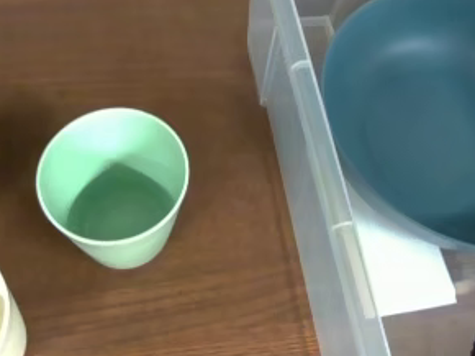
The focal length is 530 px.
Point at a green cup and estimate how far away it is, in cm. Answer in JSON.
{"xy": [113, 163], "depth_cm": 32.8}
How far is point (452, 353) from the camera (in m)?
0.329
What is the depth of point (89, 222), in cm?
34.0
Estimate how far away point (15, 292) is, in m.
0.325
